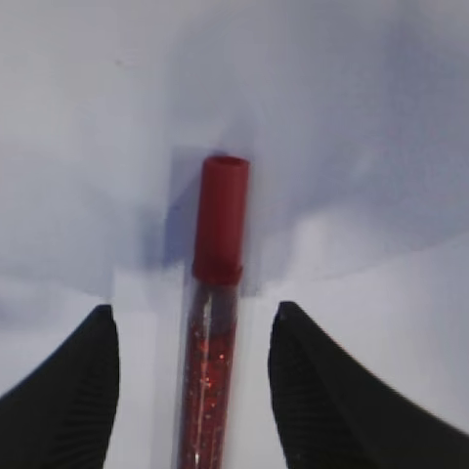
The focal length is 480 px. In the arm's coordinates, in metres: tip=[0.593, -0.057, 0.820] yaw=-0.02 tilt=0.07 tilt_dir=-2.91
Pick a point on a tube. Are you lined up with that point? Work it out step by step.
Tube: at (209, 380)
Spot straight below the gripper: (193, 284)
Offset right in the picture ~ 0.006 m
Offset up in the picture ~ -0.028 m
Picture right, in the arm's axes = (cos(yaw), sin(yaw)) = (cos(-0.02), sin(-0.02)) = (1.000, -0.020)
Picture up, in the arm's axes = (-sin(yaw), cos(yaw)) = (0.020, 1.000)
Move = offset right * picture right + offset up * picture up = 0.006 * (1.000, -0.020) + (-0.028) * (0.020, 1.000) = (0.005, -0.028) m
Goal = tip + move = (0.593, -0.057) + (0.005, -0.028) = (0.598, -0.085) m
Distance to move = sqrt(0.005**2 + (-0.028)**2) = 0.028 m
Lined up (within 0.02 m)? 0.028 >= 0.02, so no
